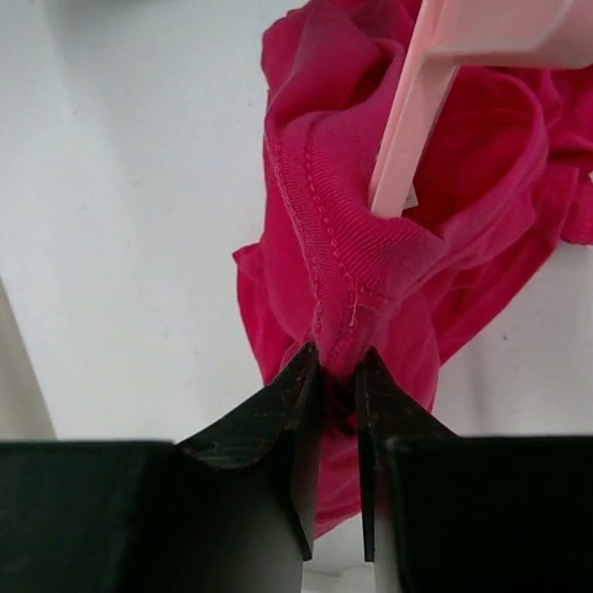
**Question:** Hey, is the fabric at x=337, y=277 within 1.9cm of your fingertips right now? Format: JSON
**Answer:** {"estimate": false}

